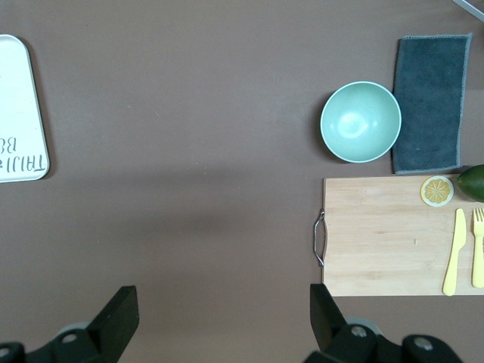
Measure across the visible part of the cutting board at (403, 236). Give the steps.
True span ≈ 23.7 cm
Edges: (403, 176), (404, 295)
Apparent span = sqrt((404 - 403)^2 + (295 - 176)^2) = 119 px
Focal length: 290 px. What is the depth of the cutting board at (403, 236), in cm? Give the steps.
Distance = focal length * true span / apparent span = 290 * 23.7 / 119 = 57.8 cm
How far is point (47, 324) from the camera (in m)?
0.624
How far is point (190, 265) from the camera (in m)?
0.590
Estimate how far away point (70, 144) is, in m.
0.561
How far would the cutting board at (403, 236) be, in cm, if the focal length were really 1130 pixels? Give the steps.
Distance = focal length * true span / apparent span = 1130 * 23.7 / 119 = 225.1 cm
